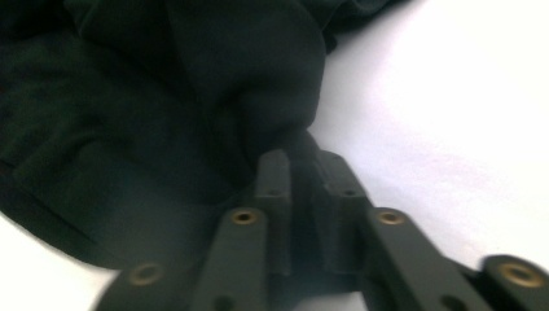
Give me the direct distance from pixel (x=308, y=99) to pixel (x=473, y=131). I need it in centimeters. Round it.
approx. 10 cm
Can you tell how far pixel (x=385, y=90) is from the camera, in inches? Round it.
approx. 7 in
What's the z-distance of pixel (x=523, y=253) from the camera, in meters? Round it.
approx. 0.12 m
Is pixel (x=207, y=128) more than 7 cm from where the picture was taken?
yes
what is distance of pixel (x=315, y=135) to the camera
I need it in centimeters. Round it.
approx. 16 cm
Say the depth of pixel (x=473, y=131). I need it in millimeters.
approx. 159 mm
